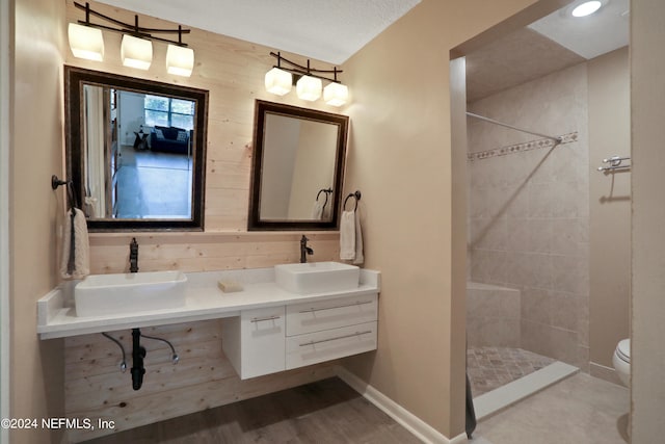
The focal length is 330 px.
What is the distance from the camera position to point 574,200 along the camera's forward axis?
2.75 m

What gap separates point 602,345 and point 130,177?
11.6 ft

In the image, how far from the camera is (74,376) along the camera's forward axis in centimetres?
183

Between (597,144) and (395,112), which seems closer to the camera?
(395,112)

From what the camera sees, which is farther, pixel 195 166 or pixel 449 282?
pixel 195 166

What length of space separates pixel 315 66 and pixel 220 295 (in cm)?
183

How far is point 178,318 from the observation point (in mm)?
1666

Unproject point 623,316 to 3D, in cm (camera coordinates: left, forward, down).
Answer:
(-215, 245, 70)

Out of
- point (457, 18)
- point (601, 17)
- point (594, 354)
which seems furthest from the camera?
point (594, 354)

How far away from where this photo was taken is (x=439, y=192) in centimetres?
180

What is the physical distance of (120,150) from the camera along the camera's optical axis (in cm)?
190

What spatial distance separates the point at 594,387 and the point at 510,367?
1.80ft

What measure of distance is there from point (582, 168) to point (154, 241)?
324cm

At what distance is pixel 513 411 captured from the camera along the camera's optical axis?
2133mm

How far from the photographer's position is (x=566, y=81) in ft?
9.07

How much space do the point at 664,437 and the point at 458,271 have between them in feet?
3.19

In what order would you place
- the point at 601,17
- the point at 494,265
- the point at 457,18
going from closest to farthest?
the point at 457,18, the point at 601,17, the point at 494,265

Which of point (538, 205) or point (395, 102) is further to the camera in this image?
point (538, 205)

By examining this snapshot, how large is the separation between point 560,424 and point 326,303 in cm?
158

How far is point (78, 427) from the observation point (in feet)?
6.02

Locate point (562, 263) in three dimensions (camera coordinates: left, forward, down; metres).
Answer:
(-1.96, 2.82, 0.35)

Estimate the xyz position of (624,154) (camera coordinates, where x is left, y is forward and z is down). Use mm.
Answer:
(-2160, 2453, -499)

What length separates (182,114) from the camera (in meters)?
2.05
